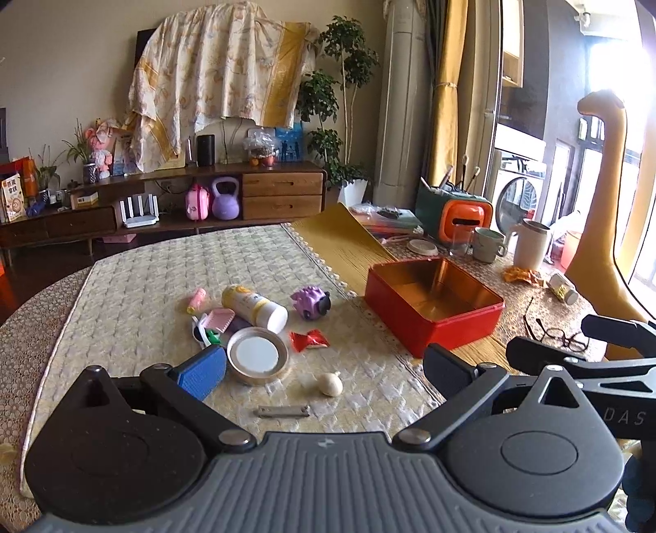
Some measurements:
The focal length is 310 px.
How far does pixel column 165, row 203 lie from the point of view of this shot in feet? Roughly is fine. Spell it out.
Six feet.
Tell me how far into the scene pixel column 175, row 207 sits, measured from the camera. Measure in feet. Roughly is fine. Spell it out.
Six feet.
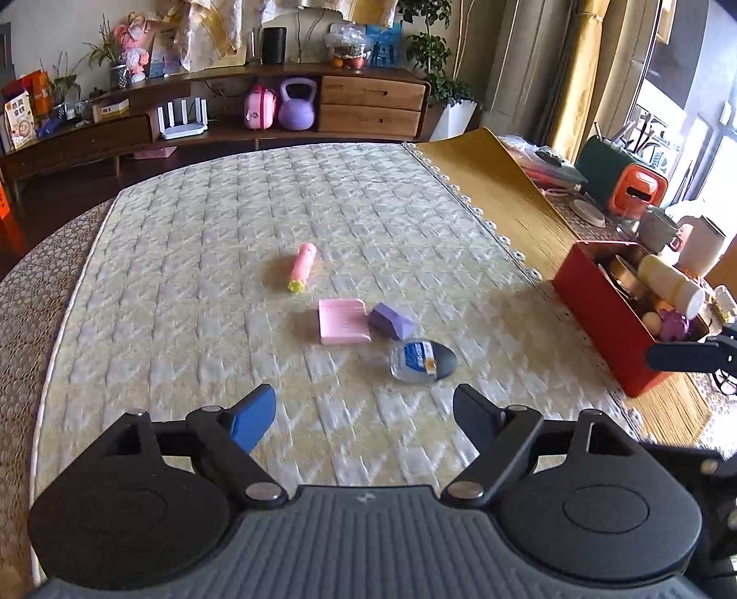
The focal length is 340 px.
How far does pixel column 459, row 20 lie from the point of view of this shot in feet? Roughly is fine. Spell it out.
Four feet.
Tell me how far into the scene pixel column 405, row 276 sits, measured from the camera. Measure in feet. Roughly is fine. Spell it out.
One foot.
